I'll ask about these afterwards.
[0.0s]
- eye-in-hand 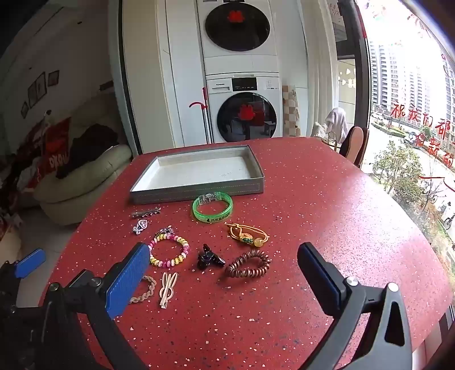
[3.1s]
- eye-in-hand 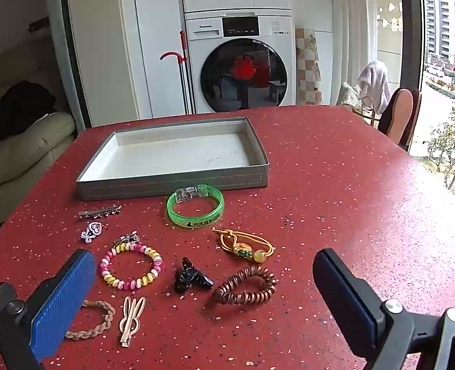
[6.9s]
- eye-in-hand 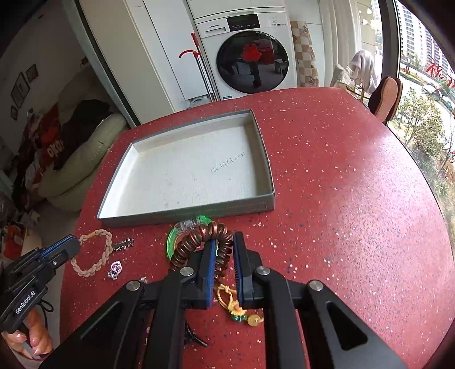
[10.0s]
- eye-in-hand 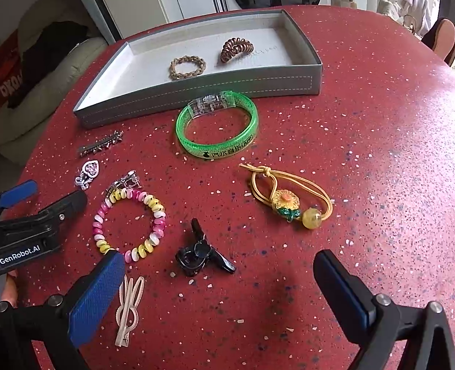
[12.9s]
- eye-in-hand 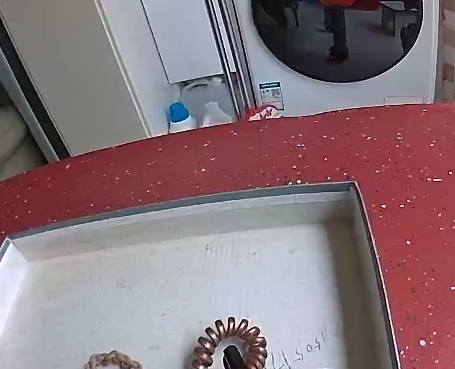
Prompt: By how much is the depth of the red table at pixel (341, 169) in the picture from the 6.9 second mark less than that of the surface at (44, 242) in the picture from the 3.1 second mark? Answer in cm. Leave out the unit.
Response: 6.4

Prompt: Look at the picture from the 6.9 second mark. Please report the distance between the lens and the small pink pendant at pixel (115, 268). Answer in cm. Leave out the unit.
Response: 21.4

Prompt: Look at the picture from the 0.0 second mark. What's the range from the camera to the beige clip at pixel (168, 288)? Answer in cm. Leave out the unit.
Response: 19.7

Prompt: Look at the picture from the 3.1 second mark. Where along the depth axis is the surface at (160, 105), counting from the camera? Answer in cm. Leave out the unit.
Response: 144.2

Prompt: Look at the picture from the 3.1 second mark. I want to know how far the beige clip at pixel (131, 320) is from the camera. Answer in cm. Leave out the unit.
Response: 20.0

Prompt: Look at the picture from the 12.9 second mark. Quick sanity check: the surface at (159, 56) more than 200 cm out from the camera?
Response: no

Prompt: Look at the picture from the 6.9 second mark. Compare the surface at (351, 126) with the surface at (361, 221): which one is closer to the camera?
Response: surface at (361, 221)

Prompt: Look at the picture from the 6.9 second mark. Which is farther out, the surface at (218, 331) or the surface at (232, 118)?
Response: surface at (232, 118)

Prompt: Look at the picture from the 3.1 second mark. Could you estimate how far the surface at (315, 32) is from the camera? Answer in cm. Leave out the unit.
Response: 135.1

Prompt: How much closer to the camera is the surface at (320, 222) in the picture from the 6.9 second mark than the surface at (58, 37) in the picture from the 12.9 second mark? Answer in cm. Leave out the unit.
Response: 64.1

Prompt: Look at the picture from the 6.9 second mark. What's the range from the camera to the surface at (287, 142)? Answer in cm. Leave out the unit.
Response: 28.6

